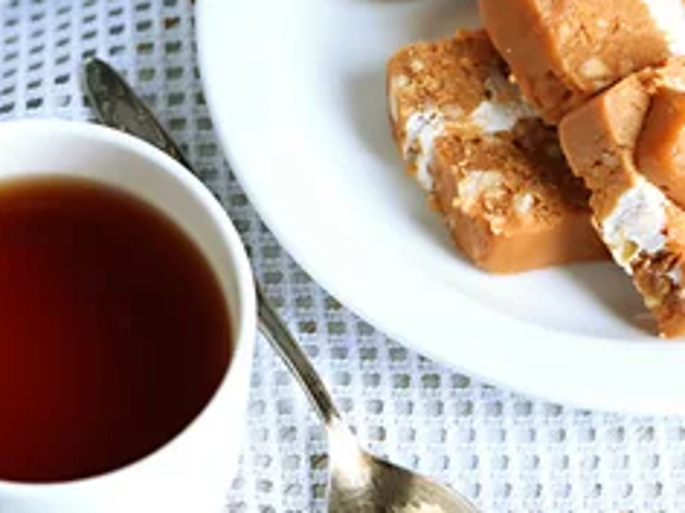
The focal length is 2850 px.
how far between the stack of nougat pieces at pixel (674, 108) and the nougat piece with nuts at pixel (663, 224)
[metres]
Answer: roughly 0.023 m
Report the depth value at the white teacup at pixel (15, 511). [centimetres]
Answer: roughly 49.7 cm
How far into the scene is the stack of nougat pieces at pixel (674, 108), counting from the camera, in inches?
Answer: roughly 21.7 in
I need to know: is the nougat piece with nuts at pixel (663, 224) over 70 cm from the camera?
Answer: no
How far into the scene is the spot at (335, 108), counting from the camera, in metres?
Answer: roughly 0.595 m
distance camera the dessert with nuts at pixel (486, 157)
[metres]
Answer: roughly 0.573 m
